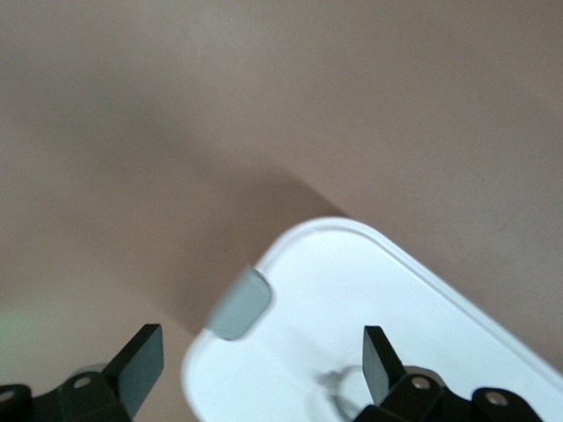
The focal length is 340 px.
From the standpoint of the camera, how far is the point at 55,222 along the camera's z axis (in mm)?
458

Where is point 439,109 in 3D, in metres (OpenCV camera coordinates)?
(0.178, -0.121, 0.388)

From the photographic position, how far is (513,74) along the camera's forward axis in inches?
14.73

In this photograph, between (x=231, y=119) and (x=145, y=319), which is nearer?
(x=231, y=119)

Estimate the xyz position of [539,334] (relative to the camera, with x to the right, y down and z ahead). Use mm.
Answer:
(314, 147, 416)

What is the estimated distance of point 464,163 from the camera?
0.39m

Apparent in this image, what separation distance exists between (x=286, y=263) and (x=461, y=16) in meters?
0.34

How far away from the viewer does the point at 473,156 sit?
0.39 m

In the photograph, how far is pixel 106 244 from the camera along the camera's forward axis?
456 millimetres

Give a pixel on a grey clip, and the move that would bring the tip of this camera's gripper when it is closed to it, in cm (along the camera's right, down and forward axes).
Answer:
[239, 302], offset (-2.5, 0.8, 10.9)

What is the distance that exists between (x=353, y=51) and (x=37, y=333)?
0.57m

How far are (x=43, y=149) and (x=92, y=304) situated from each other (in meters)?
0.22

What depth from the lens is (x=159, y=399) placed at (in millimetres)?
487

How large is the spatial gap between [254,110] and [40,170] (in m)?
0.30

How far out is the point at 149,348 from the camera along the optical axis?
0.449 feet

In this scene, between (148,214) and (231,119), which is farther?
(148,214)

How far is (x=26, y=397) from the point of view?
0.325ft

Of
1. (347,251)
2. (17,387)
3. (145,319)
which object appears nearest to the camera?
(17,387)
